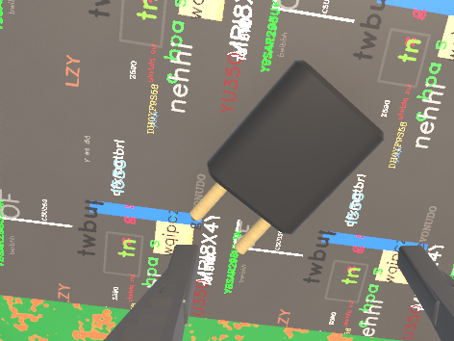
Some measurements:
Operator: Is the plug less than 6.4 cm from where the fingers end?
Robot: yep
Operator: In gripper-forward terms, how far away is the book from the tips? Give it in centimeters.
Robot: About 0.6 cm, forward only.
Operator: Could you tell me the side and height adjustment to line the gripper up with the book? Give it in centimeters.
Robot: Adjust 3.8 cm left and 6.2 cm up.
